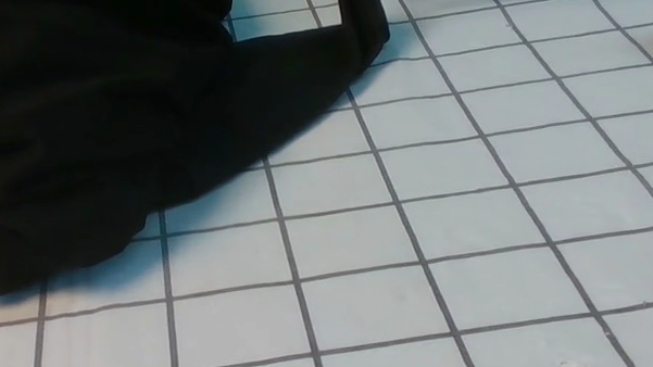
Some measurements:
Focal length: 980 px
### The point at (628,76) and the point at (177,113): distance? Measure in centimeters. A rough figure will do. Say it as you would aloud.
Twenty-two centimetres.

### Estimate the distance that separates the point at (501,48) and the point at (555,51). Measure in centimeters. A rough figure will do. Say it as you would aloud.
Three centimetres.

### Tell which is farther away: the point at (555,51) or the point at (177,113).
The point at (555,51).

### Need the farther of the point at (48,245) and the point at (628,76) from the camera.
The point at (628,76).

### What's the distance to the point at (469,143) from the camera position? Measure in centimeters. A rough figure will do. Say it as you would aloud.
Forty-four centimetres.

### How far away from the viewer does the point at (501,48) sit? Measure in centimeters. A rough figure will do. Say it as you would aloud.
Fifty-one centimetres.

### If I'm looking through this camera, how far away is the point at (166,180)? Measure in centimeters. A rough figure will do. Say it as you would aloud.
Forty centimetres.

